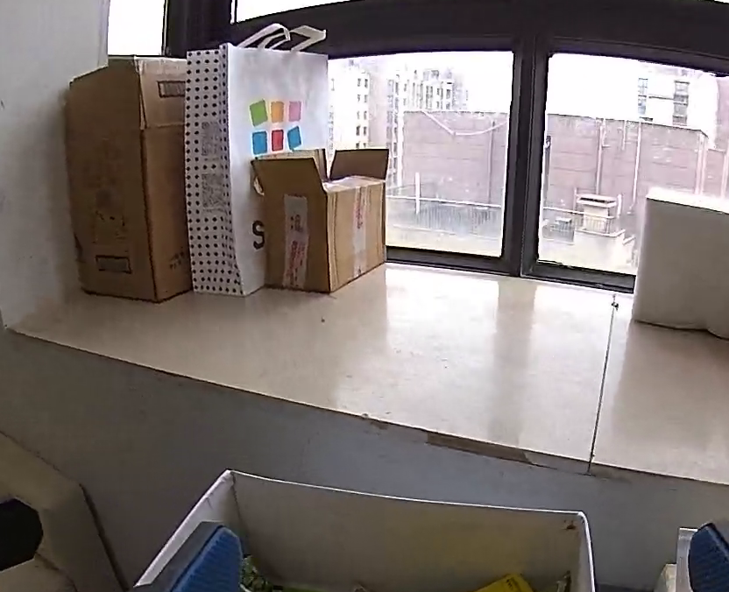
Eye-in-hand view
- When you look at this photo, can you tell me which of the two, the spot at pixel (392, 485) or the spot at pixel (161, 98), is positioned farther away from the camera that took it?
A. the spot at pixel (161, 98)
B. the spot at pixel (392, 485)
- A
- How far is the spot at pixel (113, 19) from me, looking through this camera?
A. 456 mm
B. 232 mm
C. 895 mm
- C
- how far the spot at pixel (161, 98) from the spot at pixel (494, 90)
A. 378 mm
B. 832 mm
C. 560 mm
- C
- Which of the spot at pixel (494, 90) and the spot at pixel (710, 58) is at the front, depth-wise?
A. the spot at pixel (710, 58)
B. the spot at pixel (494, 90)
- A
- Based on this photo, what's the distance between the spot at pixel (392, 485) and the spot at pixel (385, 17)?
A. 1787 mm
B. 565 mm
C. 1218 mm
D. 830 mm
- D
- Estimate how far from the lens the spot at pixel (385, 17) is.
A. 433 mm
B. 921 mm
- B
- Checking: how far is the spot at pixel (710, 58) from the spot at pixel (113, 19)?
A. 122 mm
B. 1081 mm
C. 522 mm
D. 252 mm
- B
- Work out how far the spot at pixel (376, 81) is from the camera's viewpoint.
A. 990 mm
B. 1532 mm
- A
